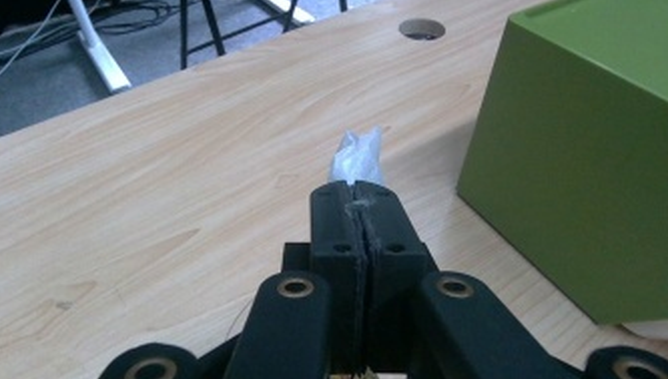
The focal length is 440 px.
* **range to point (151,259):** 11 inches
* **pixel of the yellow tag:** no yellow tag visible
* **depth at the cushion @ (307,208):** not in view
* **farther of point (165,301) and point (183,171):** point (183,171)
